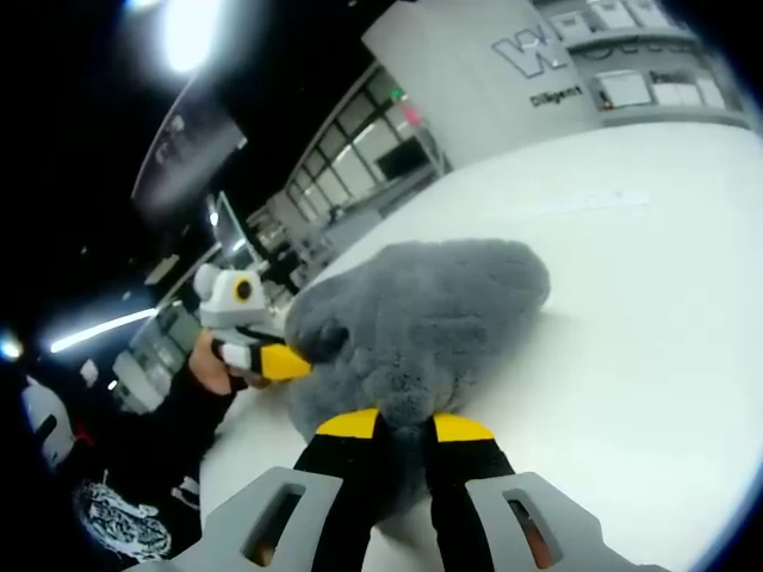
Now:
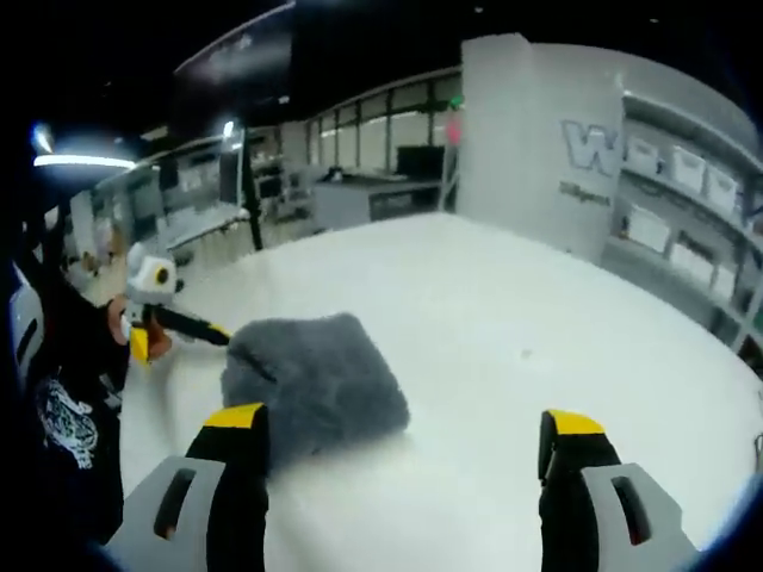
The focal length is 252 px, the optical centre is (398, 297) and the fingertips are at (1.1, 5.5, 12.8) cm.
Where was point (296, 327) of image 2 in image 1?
[360, 271]
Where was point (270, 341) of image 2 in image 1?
[344, 302]
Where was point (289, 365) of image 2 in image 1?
[378, 312]
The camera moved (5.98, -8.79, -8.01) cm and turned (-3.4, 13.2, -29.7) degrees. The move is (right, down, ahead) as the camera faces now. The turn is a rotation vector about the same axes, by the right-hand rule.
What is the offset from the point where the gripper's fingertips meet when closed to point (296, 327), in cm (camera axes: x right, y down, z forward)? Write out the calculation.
In image 1: (360, 271)
Lens distortion: small
Without the rotation = (360, 271) rotated by (3.4, -13.2, 29.7) degrees = (323, 223)
Shift in y = 223 − 327 = -104 px
Pixels from centre = 223 − 297 = -74 px
Depth = (focal length × move down − pixels from centre × move ahead) ÷ shift = (252 × (-8.79) − (-74) × (-8.01)) ÷ (-104) = (-2215.08 − 592.74) ÷ (-104) = -2807.82 ÷ (-104) = 27.0 cm
Right of the camera ≈ -11.7 cm
Down from the camera ≈ 3.4 cm
Offset = (right, down, depth) − fingertips = (-11.7, 3.4, 27.0) − (1.1, 5.5, 12.8) = (-12.8, -2.1, 14.2) cm
Would the fingertips close on that exact spot? no
